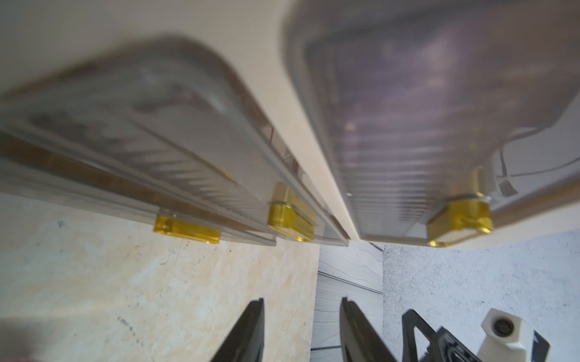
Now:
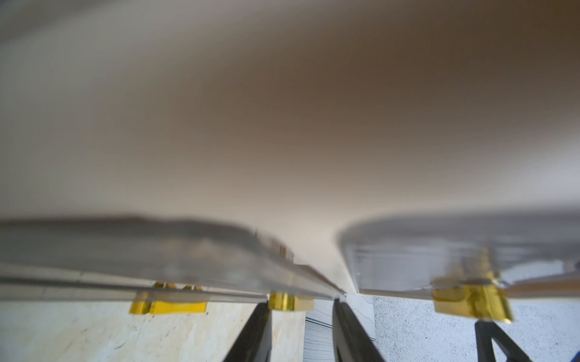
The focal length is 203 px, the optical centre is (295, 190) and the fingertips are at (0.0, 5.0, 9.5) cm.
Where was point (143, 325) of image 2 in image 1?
[180, 250]
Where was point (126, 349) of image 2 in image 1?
[169, 266]
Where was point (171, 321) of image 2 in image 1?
[201, 251]
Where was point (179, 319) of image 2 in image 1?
[208, 252]
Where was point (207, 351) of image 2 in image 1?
[232, 281]
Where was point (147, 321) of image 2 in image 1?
[182, 248]
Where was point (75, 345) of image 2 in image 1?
[132, 255]
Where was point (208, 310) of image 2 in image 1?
[231, 248]
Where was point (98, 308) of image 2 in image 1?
[145, 231]
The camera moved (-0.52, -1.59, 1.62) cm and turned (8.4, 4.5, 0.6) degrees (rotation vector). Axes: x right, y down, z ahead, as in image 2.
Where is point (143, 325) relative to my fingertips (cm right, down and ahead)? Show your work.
In image 1: (180, 250)
Lens distortion: small, but non-square pixels can throw off triangulation
Estimated depth ≈ 15.7 cm
Right of the camera ≈ -11.8 cm
Down from the camera ≈ 9.8 cm
Offset = (right, down, depth) − fingertips = (-11.8, 9.8, 15.7) − (0.0, 5.0, 9.5) = (-11.8, 4.8, 6.2) cm
Between the fingers? no
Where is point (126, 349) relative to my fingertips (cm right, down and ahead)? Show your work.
In image 1: (169, 266)
Lens distortion: small, but non-square pixels can throw off triangulation
Estimated depth ≈ 14.5 cm
Right of the camera ≈ -12.2 cm
Down from the camera ≈ 10.7 cm
Offset = (right, down, depth) − fingertips = (-12.2, 10.7, 14.5) − (0.0, 5.0, 9.5) = (-12.2, 5.7, 5.0) cm
Between the fingers? no
